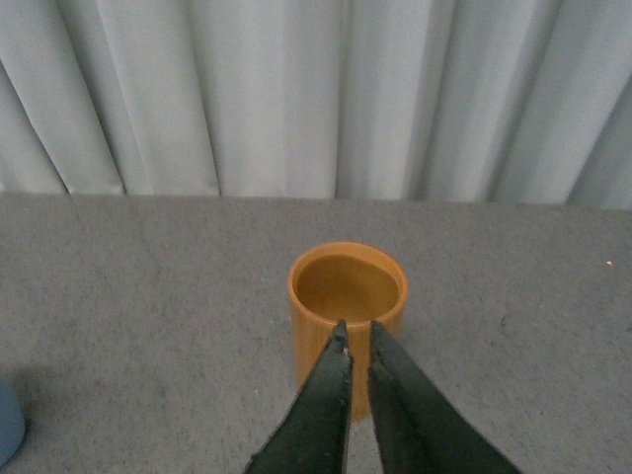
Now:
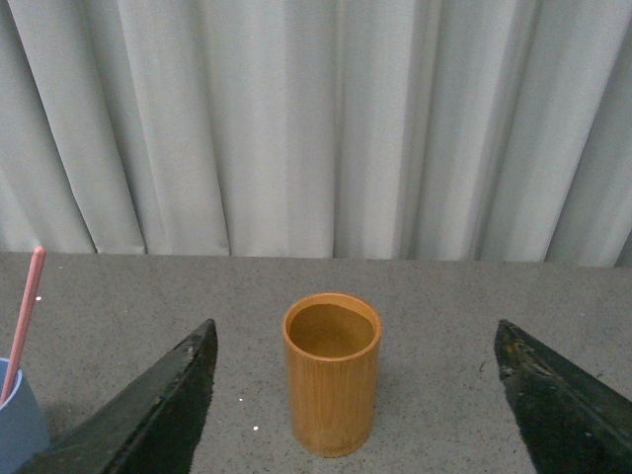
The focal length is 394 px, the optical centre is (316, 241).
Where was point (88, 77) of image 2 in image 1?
out of view
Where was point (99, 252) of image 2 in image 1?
[70, 192]
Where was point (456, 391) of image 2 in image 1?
[477, 347]
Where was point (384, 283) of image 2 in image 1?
[393, 227]
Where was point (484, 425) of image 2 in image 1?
[508, 384]
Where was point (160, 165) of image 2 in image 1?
[133, 88]
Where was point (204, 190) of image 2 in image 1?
[188, 119]
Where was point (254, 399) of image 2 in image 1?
[253, 358]
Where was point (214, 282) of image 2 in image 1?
[204, 226]
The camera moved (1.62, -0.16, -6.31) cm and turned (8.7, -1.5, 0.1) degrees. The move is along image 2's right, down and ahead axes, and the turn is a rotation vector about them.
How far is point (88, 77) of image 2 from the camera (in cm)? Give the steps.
Match in image 1: out of view, so can't triangulate
Depth by eye ≈ 51.2 cm
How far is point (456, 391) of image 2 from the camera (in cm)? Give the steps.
Match in image 1: (477, 347)
Lens distortion: small
Corrected for the turn = (477, 347) rotated by (-8.7, 1.5, -0.1) degrees = (499, 416)
Shift in x = 499 - 456 = 43 px
Pixels from centre = 499 - 316 = 183 px
Depth = (focal length · move right - pixels from centre · move ahead) / shift = (394 · 1.62 - 183 · (-6.31)) / 43 = (638.28 - (-1154.73)) / 43 = 1793.01 / 43 = 41.7 cm
